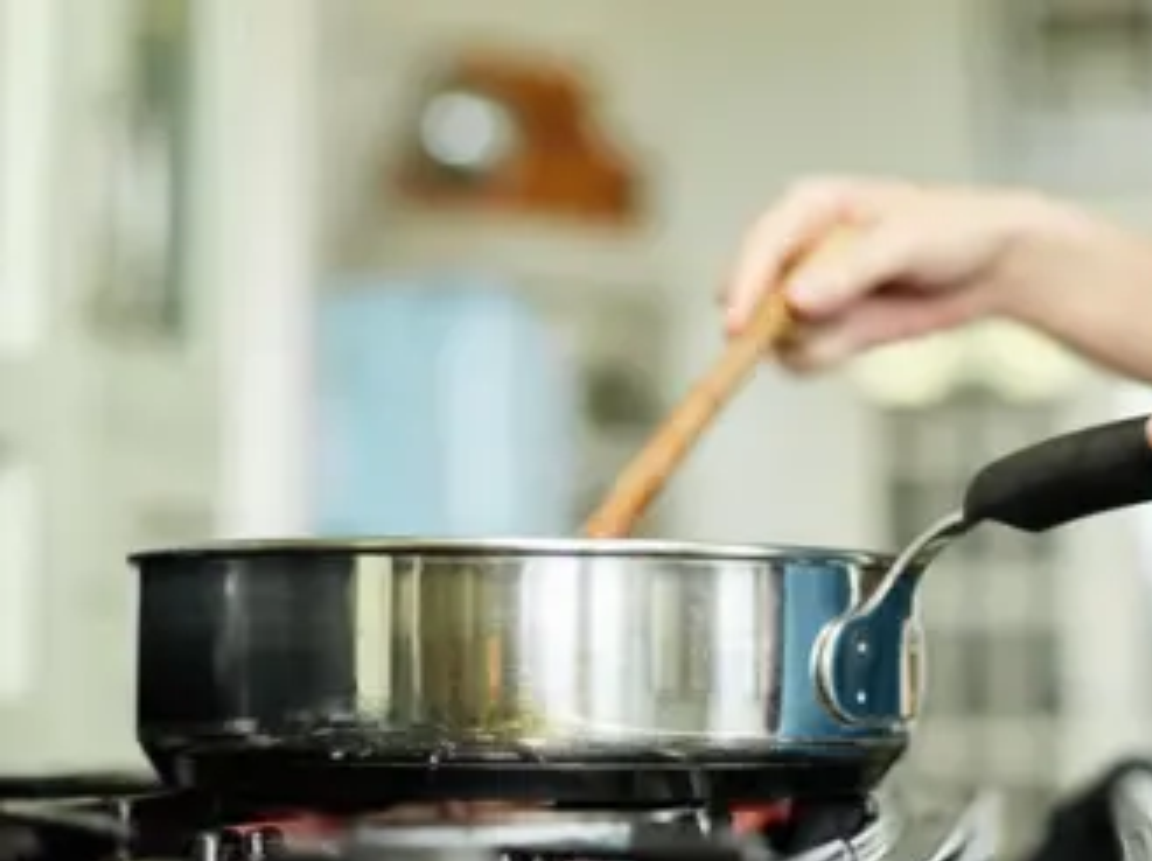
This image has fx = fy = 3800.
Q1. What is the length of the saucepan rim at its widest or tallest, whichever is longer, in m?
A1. roughly 0.223 m

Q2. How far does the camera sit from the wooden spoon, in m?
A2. roughly 1.357 m

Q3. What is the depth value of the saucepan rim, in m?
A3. roughly 1.118 m

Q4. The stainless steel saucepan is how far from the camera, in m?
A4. roughly 1.125 m

